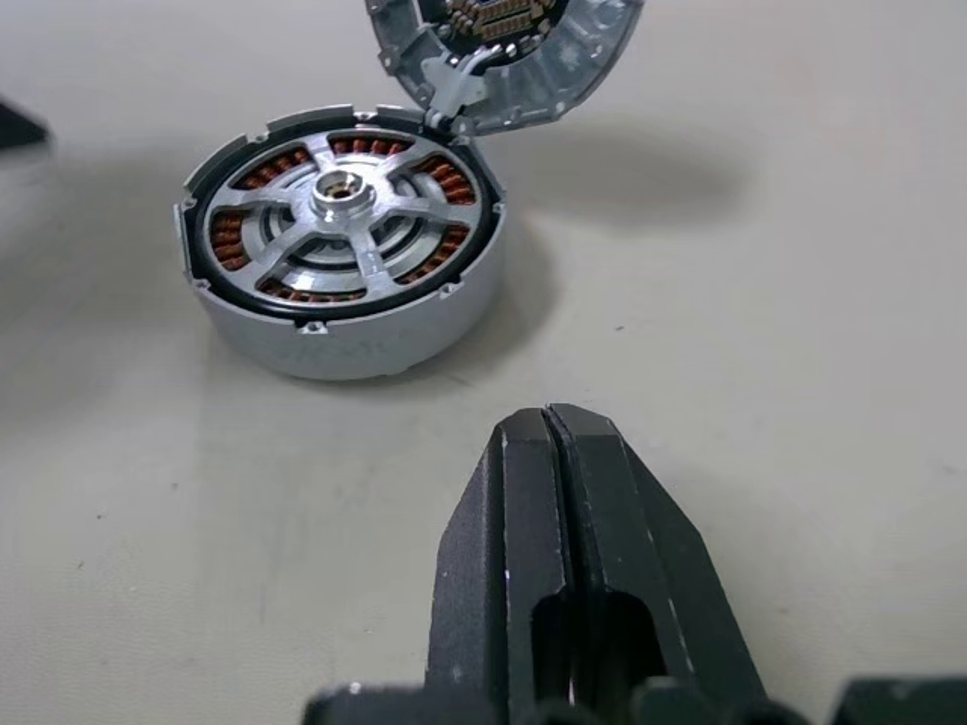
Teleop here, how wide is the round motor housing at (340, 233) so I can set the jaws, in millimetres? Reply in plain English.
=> A grasp on the round motor housing at (340, 233) requires a jaw opening of about 80 mm.
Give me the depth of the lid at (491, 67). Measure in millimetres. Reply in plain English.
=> The lid at (491, 67) appears at a camera distance of 155 mm.
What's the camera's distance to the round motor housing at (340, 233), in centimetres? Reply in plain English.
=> The range from the camera to the round motor housing at (340, 233) is 14.9 cm.
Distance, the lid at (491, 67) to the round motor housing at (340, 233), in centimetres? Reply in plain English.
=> The distance from the lid at (491, 67) to the round motor housing at (340, 233) is 5.9 cm.
